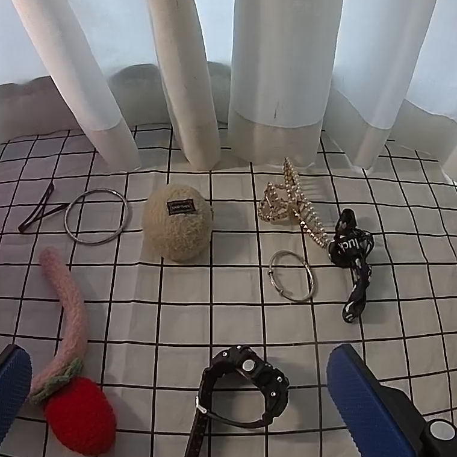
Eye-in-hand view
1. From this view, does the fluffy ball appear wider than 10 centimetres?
no
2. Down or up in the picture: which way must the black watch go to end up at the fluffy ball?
up
